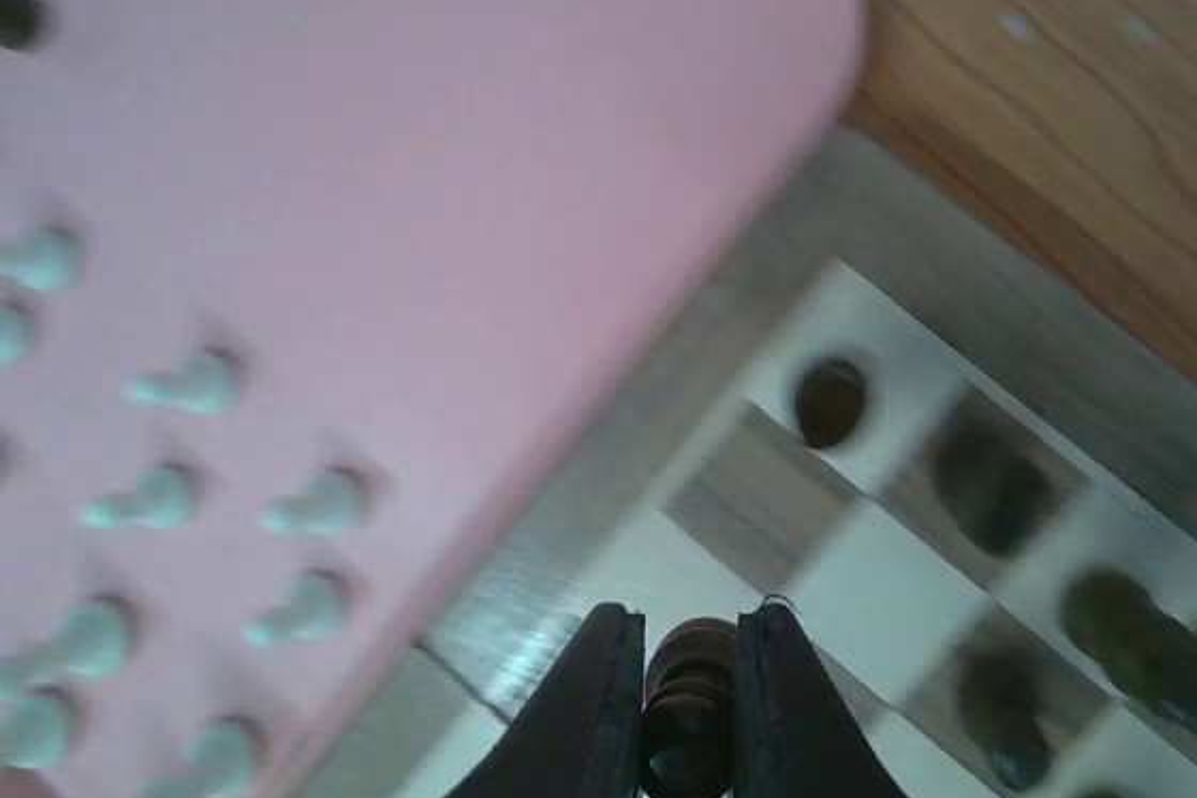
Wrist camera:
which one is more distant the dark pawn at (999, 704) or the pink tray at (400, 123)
the pink tray
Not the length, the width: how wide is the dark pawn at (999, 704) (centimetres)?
1.3 cm
